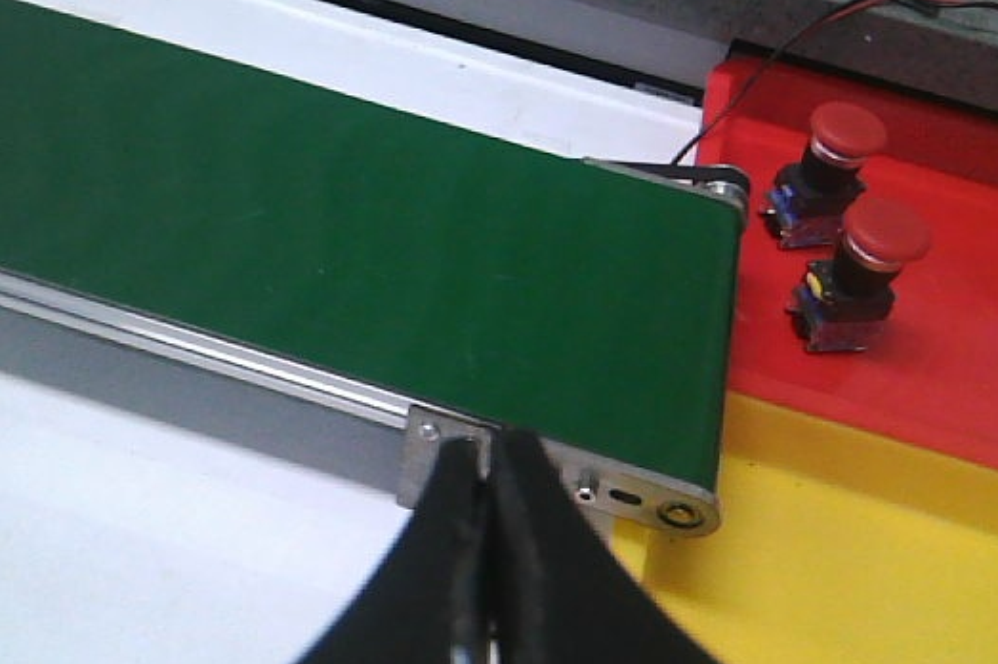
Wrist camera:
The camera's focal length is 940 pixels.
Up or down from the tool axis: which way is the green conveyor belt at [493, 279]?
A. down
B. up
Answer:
A. down
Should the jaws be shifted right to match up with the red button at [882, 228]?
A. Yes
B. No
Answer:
A. Yes
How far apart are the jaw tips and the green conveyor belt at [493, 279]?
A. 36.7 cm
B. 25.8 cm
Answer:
B. 25.8 cm
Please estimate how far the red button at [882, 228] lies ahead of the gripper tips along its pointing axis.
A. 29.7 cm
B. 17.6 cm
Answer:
A. 29.7 cm
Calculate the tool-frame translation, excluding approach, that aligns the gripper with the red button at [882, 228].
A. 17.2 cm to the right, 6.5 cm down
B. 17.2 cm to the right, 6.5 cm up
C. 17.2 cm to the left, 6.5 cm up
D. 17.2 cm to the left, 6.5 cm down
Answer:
A. 17.2 cm to the right, 6.5 cm down
